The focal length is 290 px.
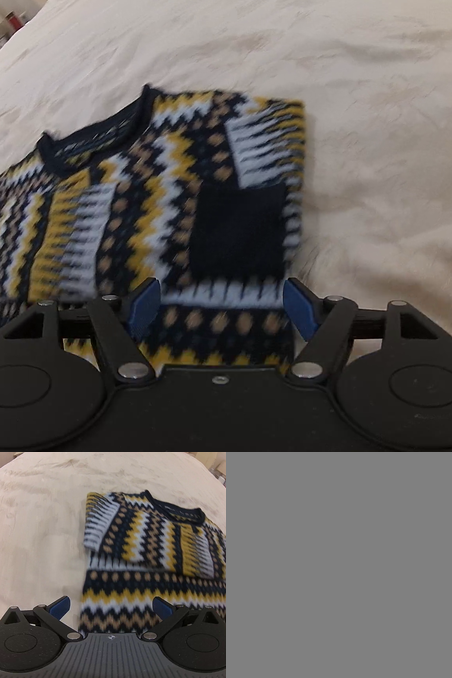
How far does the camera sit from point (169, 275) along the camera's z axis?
0.20 metres

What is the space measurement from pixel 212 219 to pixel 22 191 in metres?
0.27

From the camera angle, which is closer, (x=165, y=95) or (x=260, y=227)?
(x=260, y=227)

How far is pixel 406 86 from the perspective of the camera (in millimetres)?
197

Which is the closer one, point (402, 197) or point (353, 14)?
point (402, 197)

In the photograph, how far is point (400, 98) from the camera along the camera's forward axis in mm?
196

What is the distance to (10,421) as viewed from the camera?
3.4cm

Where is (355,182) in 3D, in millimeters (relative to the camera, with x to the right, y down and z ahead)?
(90, -30, 190)

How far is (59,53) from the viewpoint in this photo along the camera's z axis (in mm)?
489

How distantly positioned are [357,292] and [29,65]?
797mm

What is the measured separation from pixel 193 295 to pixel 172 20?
437 millimetres

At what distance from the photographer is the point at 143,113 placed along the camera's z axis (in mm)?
272

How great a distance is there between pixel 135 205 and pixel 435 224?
8.65 inches

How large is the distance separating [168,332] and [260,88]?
0.737 feet

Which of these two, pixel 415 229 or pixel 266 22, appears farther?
pixel 266 22

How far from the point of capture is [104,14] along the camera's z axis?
1.731 ft

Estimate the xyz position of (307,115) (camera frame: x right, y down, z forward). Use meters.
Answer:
(0.068, -0.091, 0.227)

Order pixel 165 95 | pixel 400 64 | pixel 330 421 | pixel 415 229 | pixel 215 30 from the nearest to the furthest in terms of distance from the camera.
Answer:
pixel 330 421, pixel 415 229, pixel 400 64, pixel 165 95, pixel 215 30

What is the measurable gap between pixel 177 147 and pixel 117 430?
0.749ft

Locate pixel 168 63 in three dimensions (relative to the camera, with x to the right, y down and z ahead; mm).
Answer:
(-70, -196, 314)

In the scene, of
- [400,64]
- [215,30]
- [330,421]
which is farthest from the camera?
[215,30]

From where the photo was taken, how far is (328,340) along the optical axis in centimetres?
6.9

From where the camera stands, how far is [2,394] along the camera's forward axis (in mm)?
40
